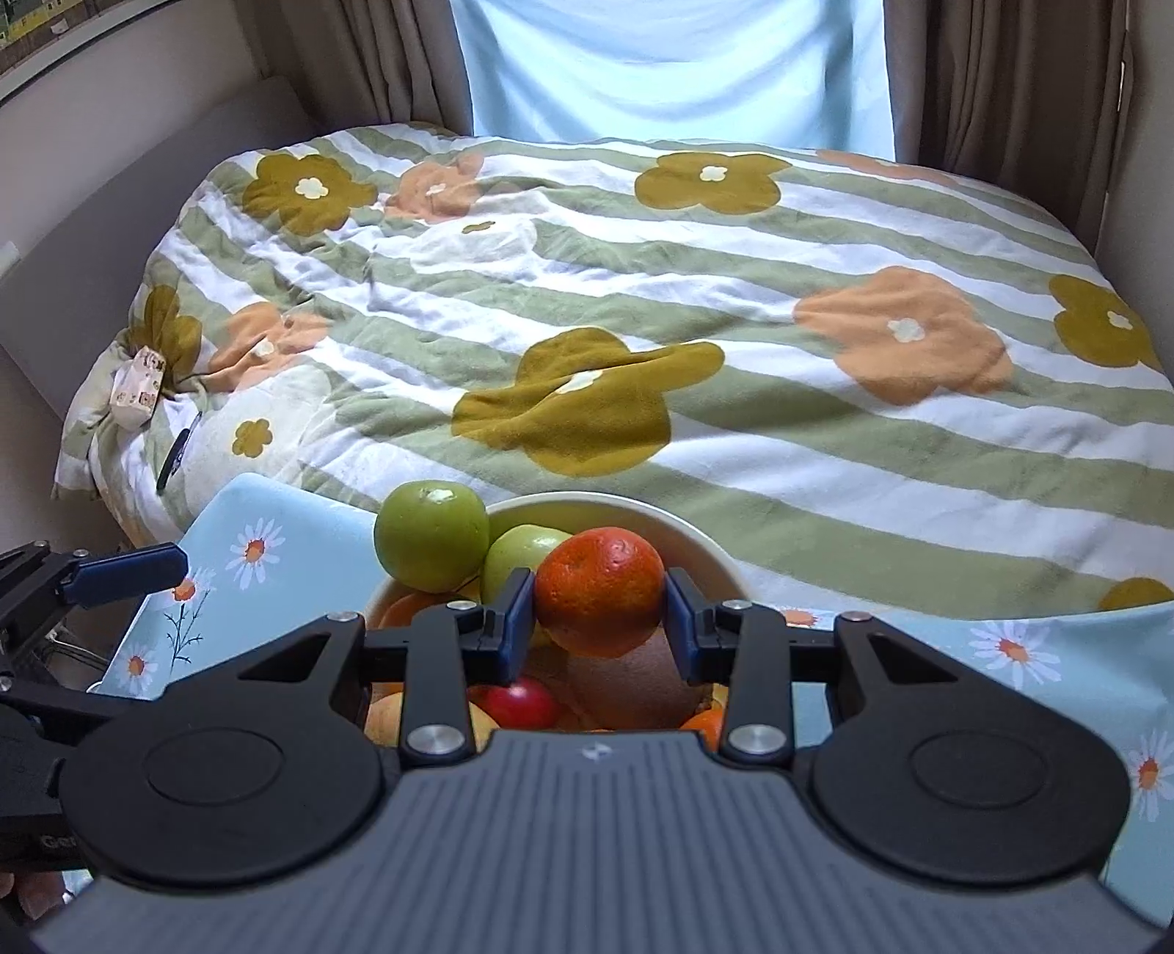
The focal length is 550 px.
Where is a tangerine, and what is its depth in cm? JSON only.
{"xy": [601, 584], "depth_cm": 12.9}
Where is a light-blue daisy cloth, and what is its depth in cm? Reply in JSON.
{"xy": [275, 555], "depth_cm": 32.4}
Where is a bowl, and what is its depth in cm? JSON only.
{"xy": [572, 511], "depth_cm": 27.0}
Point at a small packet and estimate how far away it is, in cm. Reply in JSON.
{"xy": [140, 379], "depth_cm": 76.4}
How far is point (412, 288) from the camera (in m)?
0.85
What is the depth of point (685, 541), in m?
0.25
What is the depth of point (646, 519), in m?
0.26
